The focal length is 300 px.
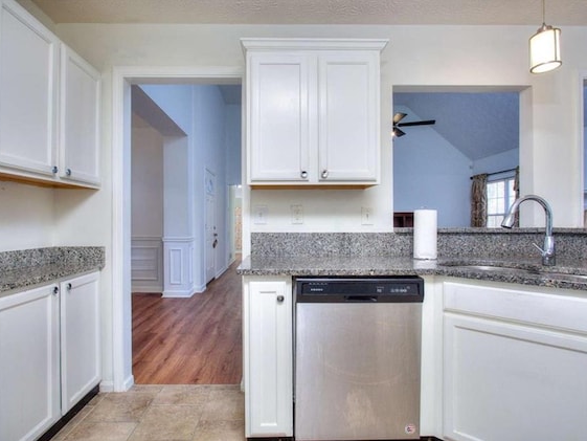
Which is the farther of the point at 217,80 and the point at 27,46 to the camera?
the point at 217,80

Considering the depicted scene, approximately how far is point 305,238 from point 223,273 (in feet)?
16.1

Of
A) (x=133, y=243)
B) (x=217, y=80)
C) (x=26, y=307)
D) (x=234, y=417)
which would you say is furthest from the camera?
(x=133, y=243)

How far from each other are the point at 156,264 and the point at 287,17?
12.6ft

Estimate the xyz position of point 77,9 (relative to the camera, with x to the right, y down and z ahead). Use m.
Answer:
(-1.34, -1.31, 1.87)

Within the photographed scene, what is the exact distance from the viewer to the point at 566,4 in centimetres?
182

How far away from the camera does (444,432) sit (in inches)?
56.6

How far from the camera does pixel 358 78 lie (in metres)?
1.71

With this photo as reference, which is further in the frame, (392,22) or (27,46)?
(392,22)

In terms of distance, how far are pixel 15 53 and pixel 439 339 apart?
2.38 m

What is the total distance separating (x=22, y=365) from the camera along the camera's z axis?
1337 millimetres

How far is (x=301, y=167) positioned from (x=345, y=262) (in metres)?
0.59

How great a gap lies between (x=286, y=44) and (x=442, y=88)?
1.14 meters

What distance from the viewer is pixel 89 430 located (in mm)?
1616

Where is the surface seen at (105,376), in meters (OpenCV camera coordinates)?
(-1.24, 1.03, 1.97)

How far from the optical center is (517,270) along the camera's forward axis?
4.97 ft

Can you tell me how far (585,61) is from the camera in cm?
201

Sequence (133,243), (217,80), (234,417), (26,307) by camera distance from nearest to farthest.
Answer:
(26,307), (234,417), (217,80), (133,243)

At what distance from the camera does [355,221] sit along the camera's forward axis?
2.02 metres

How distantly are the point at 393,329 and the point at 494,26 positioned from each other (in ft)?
6.91

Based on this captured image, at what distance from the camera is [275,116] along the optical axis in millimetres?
1700

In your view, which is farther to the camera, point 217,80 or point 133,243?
point 133,243

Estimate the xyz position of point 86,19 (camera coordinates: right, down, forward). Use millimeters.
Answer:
(-1355, -1314, 1961)
